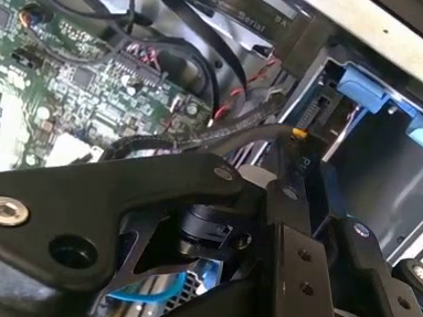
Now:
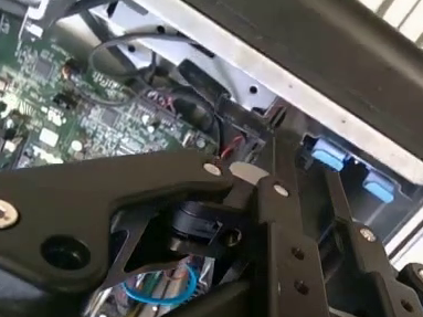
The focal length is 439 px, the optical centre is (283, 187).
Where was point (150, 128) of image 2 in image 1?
[131, 90]
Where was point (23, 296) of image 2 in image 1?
on the gripper
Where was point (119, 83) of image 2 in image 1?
[93, 35]
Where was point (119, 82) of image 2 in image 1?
[93, 34]
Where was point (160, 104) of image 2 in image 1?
[142, 60]
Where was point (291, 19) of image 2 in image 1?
out of view
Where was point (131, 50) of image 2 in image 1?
out of view
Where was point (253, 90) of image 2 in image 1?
hidden
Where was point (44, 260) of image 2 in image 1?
on the gripper
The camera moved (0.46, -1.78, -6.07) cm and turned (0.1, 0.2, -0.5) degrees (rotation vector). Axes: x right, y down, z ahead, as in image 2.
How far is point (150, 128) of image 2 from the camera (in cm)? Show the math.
In image 1: (131, 90)
Lens distortion: small
Without the rotation = (131, 90) rotated by (-0.1, -0.2, 0.5) degrees = (130, 89)
Disparity in y = 89 − 128 = -39 px
Pixels from centre = 89 − 187 = -98 px
Depth = (focal length × move down − pixels from centre × move ahead) ÷ disparity = (439 × (-1.78) − (-98) × (-6.07)) ÷ (-39) = (-781.42 − 594.86) ÷ (-39) = -1376.28 ÷ (-39) = 35.3 cm
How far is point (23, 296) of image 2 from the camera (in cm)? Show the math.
In image 1: it moves with the camera, so can't triangulate
Depth ≈ 6.4 cm
